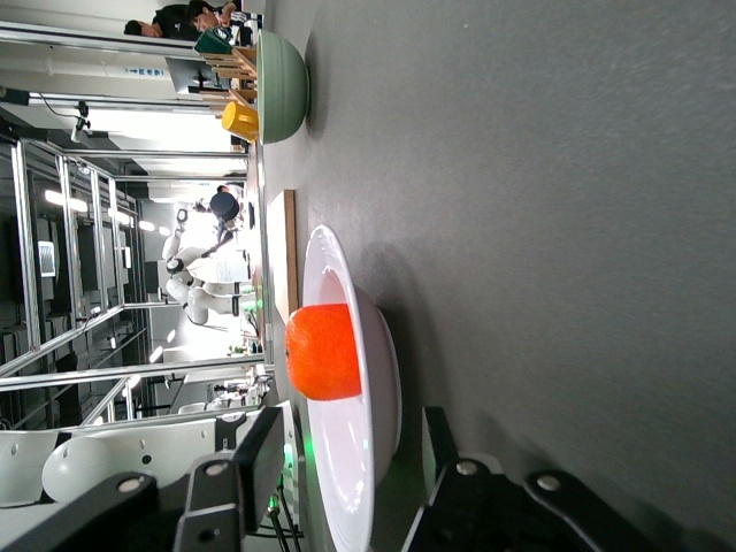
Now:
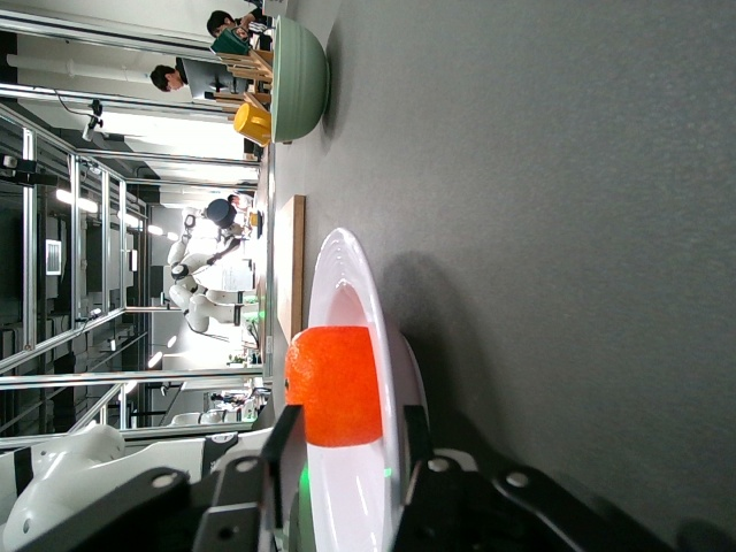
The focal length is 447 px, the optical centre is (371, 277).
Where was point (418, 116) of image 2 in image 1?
[380, 130]
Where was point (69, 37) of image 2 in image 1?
[51, 42]
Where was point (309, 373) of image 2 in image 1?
[305, 341]
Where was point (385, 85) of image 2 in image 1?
[355, 99]
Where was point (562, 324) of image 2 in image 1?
[473, 289]
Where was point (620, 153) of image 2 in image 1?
[497, 174]
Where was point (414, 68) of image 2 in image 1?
[376, 90]
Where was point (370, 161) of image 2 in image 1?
[347, 163]
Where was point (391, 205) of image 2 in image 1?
[365, 202]
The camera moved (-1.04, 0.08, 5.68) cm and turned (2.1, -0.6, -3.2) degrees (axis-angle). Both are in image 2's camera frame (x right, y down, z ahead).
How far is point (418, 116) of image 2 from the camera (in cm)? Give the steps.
Same point in image 1: (380, 130)
Lens distortion: small
With the camera's turn undone = (380, 130) rotated by (-2.1, 0.6, 3.2) degrees = (392, 149)
Shift in y = 149 - 116 = 33 px
Pixels from centre = 149 - 277 = -128 px
Depth = (focal length · move down - pixels from centre · move ahead) / shift = (447 · 0.08 - (-128) · 5.68) / 33 = (35.76 - (-727.04)) / 33 = 762.8 / 33 = 23.1 cm
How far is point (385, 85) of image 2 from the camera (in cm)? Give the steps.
Same point in image 1: (355, 99)
Lens distortion: small
With the camera's turn undone = (355, 99) rotated by (-2.1, 0.6, 3.2) degrees = (369, 117)
Shift in y = 117 - 85 = 32 px
Pixels from centre = 117 - 277 = -160 px
Depth = (focal length · move down - pixels from centre · move ahead) / shift = (447 · 0.08 - (-160) · 5.68) / 32 = (35.76 - (-908.8)) / 32 = 944.56 / 32 = 29.5 cm
